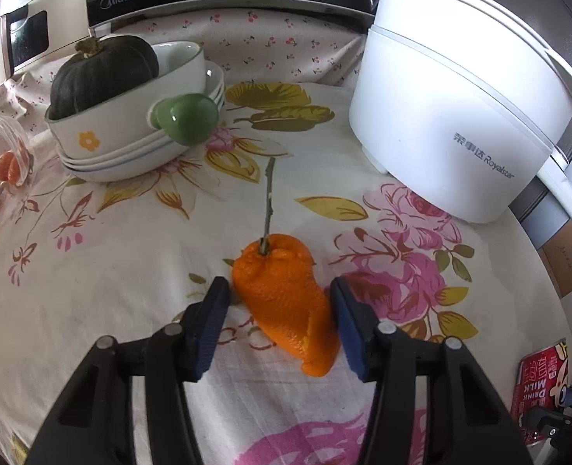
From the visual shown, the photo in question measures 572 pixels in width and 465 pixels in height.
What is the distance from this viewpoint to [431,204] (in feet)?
0.611

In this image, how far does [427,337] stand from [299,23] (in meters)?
0.356

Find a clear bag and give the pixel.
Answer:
[5,169]

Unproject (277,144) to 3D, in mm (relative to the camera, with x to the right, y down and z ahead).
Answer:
(-8, -78, 202)

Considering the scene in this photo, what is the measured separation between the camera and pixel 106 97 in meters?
0.110

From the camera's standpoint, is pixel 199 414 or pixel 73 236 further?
pixel 73 236

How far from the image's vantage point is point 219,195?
161 millimetres

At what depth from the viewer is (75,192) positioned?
0.480ft

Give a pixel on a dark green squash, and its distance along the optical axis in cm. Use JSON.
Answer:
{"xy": [102, 71], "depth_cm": 10.0}

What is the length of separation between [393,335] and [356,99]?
210mm

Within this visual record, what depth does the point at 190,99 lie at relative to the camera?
0.103 meters

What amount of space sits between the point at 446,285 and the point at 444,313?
2.2 centimetres

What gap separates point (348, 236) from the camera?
0.157 meters

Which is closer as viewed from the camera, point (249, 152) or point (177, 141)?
point (177, 141)

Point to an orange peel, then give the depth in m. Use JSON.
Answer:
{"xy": [285, 295], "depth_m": 0.102}

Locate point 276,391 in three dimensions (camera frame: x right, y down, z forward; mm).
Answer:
(-4, 78, 99)

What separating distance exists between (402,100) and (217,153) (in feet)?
0.502

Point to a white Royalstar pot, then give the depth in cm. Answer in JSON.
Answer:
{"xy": [457, 110], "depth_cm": 11.2}

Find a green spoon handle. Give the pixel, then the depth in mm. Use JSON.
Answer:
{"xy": [188, 116], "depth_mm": 104}

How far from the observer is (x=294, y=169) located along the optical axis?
0.186 meters

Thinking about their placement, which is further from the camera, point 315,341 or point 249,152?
point 249,152

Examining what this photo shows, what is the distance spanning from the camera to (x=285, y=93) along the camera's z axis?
0.851ft
